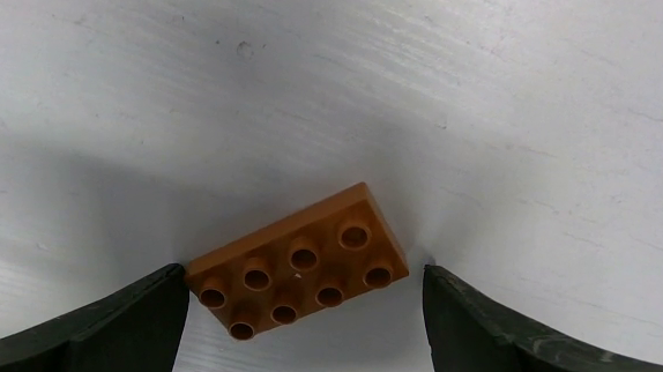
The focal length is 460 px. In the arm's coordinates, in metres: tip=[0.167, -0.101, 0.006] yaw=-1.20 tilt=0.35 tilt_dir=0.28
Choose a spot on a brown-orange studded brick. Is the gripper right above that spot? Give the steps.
Brown-orange studded brick: at (334, 251)
Where the gripper would land: (303, 274)
Error right in the image ≈ 0.009 m
Error up in the image ≈ 0.016 m
Image right, in the arm's axes = (cos(yaw), sin(yaw)) = (cos(-1.20), sin(-1.20)) = (0.362, -0.932)
Image up, in the arm's axes = (-sin(yaw), cos(yaw)) = (0.932, 0.362)
Move = error right × image right + error up × image up = 0.009 × (0.362, -0.932) + 0.016 × (0.932, 0.362) = (0.018, -0.003) m
New position = tip + move = (0.167, -0.101) + (0.018, -0.003) = (0.185, -0.104) m
Length of the move = √(0.018² + (-0.003)²) = 0.018 m
Lined up (within 0.02 m)? 0.018 < 0.02, so yes
